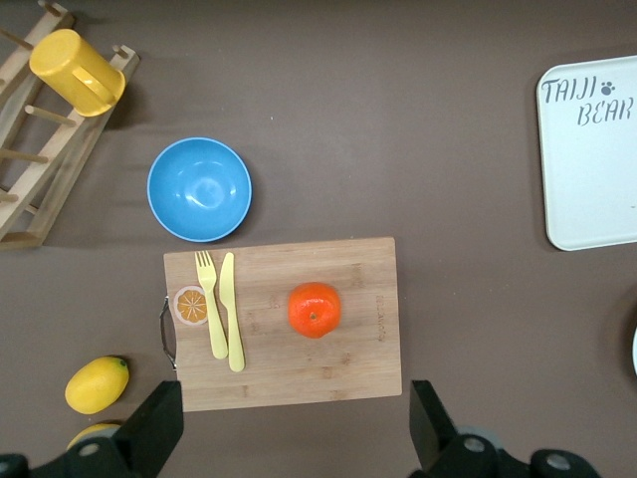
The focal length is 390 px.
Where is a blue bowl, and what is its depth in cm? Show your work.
Position in the image: (200, 186)
Edges: (147, 189), (251, 189)
Size in pixels = 251 - 147 = 104 px
Real size ≈ 13.3 cm
Depth = focal length · real size / size in pixels = 390 · 13.3 / 104 = 49.9 cm
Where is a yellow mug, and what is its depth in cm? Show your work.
Position in the image: (63, 60)
Edges: (58, 93), (96, 51)
Size in pixels = √((96 - 58)² + (93 - 51)²) = 57 px
Real size ≈ 6.6 cm
Depth = focal length · real size / size in pixels = 390 · 6.6 / 57 = 45.2 cm
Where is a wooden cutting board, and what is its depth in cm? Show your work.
Position in the image: (348, 363)
Edges: (175, 332), (398, 316)
Size in pixels = √((398 - 175)² + (332 - 316)²) = 224 px
Real size ≈ 32.4 cm
Depth = focal length · real size / size in pixels = 390 · 32.4 / 224 = 56.4 cm
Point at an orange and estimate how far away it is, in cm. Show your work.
Position in the image: (313, 303)
Edges: (314, 282), (314, 338)
Size in pixels = 338 - 282 = 56 px
Real size ≈ 7.4 cm
Depth = focal length · real size / size in pixels = 390 · 7.4 / 56 = 51.5 cm
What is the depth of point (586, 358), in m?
0.590
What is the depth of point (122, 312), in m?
0.564
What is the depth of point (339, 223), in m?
0.562
